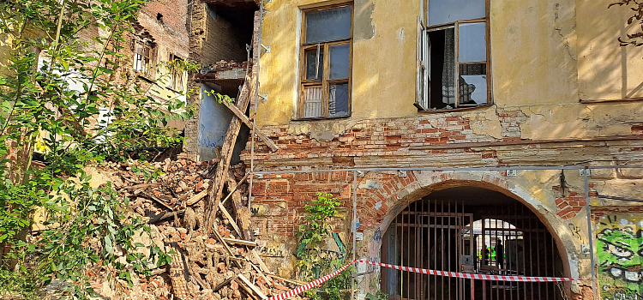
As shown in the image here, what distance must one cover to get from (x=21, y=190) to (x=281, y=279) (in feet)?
15.8

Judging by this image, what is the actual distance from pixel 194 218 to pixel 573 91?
6.65 meters

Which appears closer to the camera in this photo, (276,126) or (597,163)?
(597,163)

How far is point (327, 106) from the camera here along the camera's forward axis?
9.20 m

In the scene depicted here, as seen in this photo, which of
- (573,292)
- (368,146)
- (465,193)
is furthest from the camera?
(465,193)

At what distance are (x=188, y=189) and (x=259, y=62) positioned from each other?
2.94 meters

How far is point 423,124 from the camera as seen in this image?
815 cm

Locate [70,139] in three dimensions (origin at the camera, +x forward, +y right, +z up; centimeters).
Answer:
(479, -251, 11)

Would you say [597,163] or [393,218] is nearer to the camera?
[597,163]

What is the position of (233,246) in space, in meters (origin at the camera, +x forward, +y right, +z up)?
(8.74, -1.60, -1.76)

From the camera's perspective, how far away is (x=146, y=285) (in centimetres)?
717

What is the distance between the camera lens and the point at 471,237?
9.02 meters

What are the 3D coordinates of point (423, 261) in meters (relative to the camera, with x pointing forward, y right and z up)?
(14.32, 3.06, -3.32)

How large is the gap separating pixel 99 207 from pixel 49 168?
0.69 meters

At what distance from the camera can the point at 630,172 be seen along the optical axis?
6879 millimetres

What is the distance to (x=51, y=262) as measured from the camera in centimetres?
459

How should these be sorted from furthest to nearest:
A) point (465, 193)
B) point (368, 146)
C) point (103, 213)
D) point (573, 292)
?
point (465, 193), point (368, 146), point (573, 292), point (103, 213)

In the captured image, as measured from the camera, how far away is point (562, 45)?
24.3ft

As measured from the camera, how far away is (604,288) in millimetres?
6762

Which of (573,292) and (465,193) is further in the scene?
(465,193)

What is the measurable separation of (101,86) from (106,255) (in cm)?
188

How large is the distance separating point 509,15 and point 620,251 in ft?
13.0

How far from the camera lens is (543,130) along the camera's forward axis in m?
7.39
